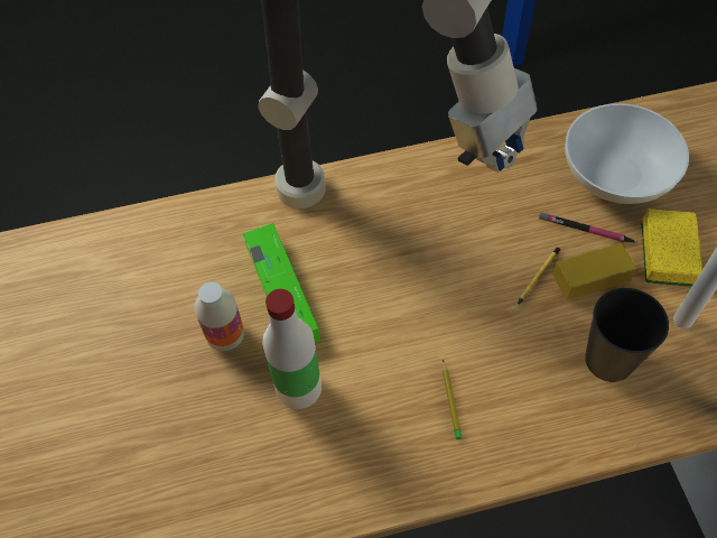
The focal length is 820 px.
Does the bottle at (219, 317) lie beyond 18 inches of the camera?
Yes.
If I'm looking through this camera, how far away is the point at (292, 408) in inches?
41.7 inches.
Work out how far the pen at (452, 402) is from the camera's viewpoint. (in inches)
41.3 inches.
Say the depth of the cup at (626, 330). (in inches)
42.0 inches.
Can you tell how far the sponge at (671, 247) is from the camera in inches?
44.7 inches.
